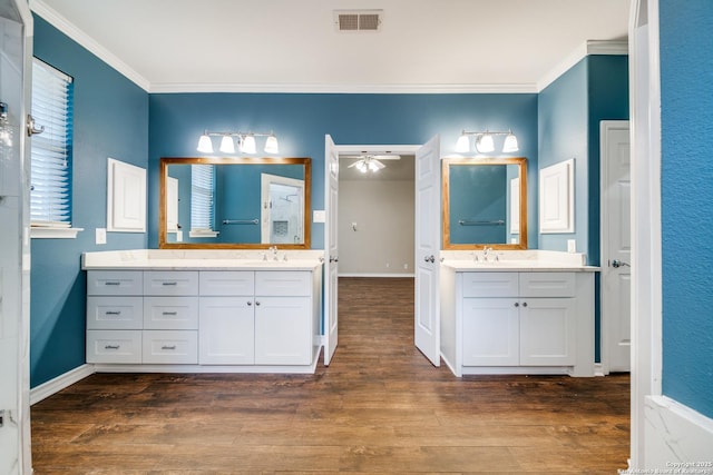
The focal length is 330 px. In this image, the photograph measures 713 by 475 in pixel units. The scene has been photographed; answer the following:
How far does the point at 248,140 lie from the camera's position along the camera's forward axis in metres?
3.09

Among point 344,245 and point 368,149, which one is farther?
point 344,245

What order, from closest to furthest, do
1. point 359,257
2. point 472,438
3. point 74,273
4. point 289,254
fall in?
point 472,438 < point 74,273 < point 289,254 < point 359,257

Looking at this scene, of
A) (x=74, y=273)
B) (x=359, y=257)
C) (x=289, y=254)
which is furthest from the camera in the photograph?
(x=359, y=257)

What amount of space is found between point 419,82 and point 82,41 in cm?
270

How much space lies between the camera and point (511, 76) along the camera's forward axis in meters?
3.02

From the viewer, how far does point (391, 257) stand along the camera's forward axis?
7.93 meters

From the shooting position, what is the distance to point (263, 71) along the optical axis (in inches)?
116

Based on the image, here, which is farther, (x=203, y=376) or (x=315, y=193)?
(x=315, y=193)

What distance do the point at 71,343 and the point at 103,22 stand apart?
230 centimetres

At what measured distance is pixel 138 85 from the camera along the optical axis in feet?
9.93

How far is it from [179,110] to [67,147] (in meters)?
1.06

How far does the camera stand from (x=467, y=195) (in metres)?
3.25

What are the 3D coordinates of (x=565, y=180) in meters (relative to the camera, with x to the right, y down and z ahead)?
(1.77, -0.48, 2.79)

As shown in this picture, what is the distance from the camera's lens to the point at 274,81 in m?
3.11

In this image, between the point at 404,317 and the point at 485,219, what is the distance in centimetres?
172

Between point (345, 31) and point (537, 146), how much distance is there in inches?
82.8

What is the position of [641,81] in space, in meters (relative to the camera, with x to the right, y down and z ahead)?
(0.71, -0.39, 0.82)

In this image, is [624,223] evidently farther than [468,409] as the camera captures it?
Yes

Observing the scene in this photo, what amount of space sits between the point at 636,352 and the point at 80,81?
349 cm

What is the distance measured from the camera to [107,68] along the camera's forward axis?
2.68 metres

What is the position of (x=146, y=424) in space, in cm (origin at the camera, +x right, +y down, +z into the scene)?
(-120, 107, 188)

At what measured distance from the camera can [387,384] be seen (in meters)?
2.38
